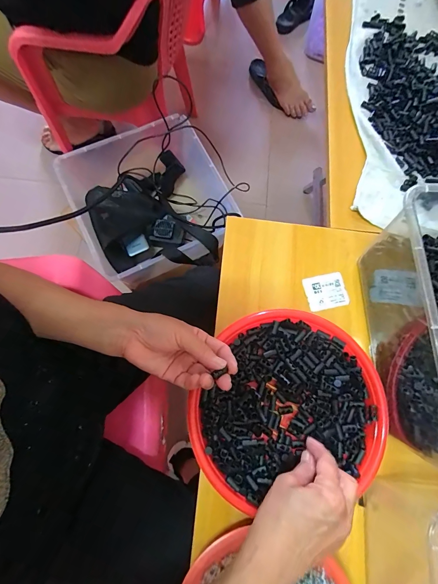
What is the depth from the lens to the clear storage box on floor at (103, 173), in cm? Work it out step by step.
Edges: (81, 232), (217, 168)
Real span across the view ~ 33.9 cm
Apparent span = sqrt((217 - 81)**2 + (232 - 168)**2) = 150 px
Focal length ~ 290 px
Depth = focal length * real span / apparent span = 290 * 33.9 / 150 = 65.5 cm
